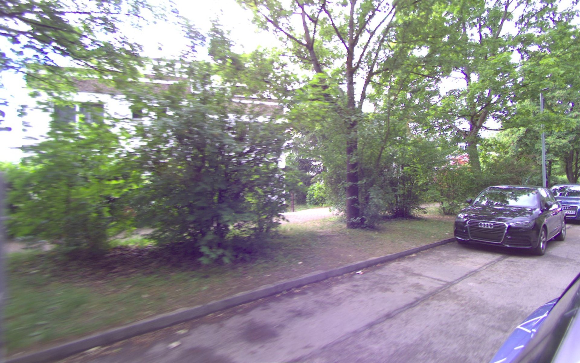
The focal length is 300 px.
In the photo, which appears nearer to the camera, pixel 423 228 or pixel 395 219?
pixel 423 228

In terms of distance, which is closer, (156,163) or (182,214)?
(182,214)

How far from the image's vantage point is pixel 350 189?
319 inches

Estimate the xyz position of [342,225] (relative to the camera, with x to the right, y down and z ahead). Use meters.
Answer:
(1.58, 1.28, 8.42)

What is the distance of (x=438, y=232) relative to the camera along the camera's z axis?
26.0ft

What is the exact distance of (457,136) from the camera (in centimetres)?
1582

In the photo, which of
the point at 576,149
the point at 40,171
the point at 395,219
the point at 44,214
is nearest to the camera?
the point at 40,171

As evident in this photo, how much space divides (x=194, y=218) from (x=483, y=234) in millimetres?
6166

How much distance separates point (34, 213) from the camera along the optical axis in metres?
5.22

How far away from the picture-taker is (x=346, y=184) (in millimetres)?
7846

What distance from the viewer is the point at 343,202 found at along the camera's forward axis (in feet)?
28.1

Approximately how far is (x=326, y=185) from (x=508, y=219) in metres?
5.40

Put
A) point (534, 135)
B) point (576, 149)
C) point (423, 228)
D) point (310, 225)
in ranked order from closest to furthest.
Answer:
point (423, 228) → point (310, 225) → point (534, 135) → point (576, 149)

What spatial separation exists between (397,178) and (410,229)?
2.89 m

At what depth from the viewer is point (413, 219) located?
9.99 meters

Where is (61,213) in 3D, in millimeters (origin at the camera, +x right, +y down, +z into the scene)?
(-4518, 681, 6024)

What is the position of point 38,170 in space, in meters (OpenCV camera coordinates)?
(-3.26, -0.10, 3.95)

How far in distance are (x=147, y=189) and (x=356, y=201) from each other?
5.26 meters

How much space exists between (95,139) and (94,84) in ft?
5.79

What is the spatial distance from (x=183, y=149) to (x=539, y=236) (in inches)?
277

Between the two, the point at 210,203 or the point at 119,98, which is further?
the point at 210,203

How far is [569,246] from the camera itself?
6929 mm

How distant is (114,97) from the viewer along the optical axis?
436 centimetres
